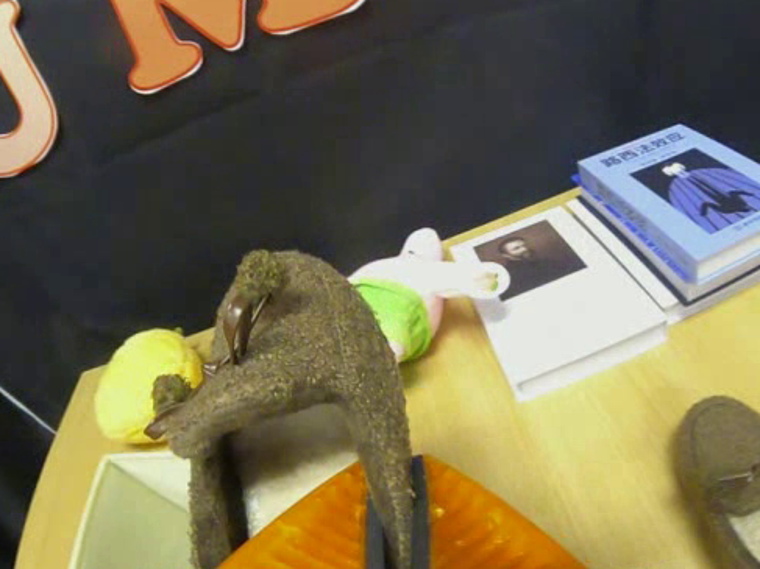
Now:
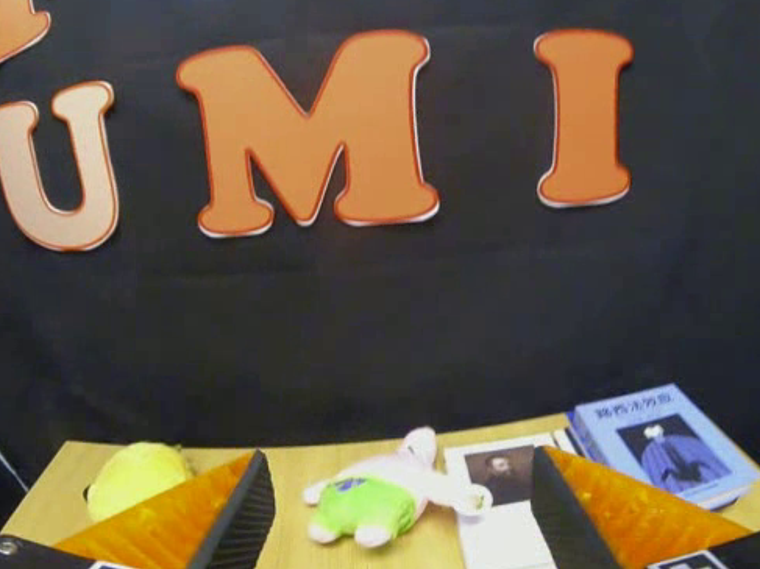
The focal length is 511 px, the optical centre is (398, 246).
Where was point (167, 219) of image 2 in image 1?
[102, 95]
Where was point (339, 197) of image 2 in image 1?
[260, 12]
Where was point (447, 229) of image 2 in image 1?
[383, 17]
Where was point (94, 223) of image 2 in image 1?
[37, 131]
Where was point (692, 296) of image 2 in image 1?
[670, 53]
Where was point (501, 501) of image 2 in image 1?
[524, 285]
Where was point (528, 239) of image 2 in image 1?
[472, 9]
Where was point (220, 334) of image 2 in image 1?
[191, 197]
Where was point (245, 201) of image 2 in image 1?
[170, 48]
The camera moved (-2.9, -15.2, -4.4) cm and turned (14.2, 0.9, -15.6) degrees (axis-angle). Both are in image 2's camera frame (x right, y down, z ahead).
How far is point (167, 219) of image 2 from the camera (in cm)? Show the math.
Match in image 1: (102, 95)
Lens distortion: too large to triangulate
Estimated depth ≈ 73.0 cm
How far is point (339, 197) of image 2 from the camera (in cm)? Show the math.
Match in image 1: (260, 12)
Lens distortion: too large to triangulate
Estimated depth ≈ 72.4 cm
